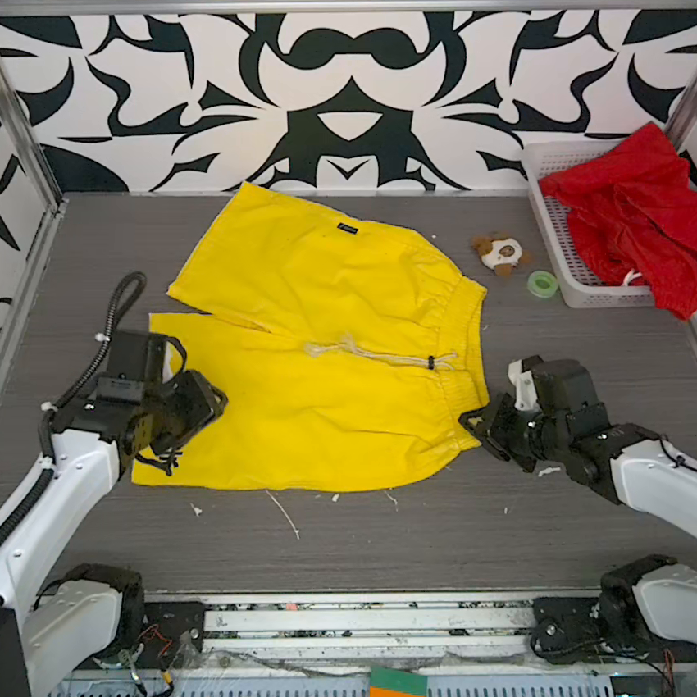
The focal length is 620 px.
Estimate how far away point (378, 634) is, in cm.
76.4
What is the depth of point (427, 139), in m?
1.197
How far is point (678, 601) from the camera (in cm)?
59.4
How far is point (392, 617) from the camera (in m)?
0.771
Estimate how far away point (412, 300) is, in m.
1.071
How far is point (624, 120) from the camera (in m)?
1.169
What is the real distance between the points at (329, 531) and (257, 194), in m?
0.658
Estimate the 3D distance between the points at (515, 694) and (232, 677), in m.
0.329
